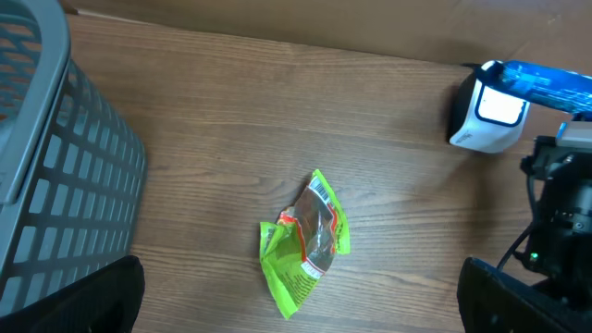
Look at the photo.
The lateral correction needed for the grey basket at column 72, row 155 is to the left.
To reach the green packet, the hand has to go right.
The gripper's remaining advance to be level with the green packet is 25.1 cm.
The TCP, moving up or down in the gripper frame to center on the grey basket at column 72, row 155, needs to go 3.9 cm down.
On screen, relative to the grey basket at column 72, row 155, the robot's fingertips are lower.
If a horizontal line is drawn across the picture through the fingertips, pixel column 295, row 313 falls below it.
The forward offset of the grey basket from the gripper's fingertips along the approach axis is 18.0 cm.
